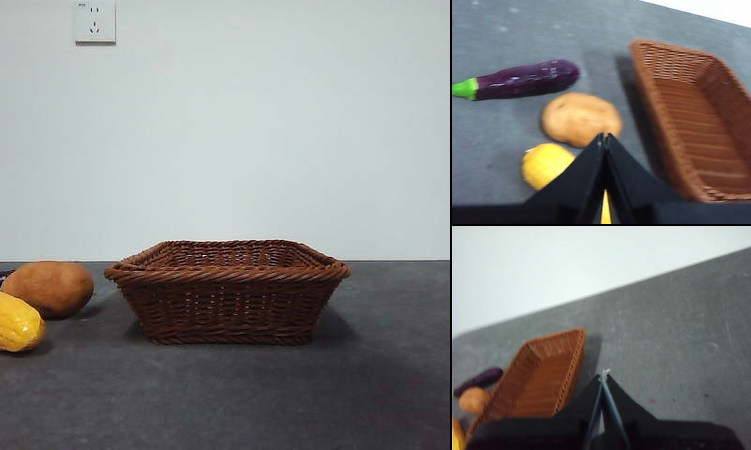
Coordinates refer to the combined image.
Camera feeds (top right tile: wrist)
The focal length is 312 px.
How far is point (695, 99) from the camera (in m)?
0.556
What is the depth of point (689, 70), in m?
0.572
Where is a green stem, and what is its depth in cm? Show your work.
Pixel: (464, 89)
Edges: (453, 95), (478, 86)
Span in the image = sqrt((478 - 453)^2 + (95 - 86)^2) = 27 px
True span ≈ 3.3 cm
Depth = focal length * true span / span in the image = 312 * 3.3 / 27 = 38.1 cm
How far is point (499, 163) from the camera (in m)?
0.325
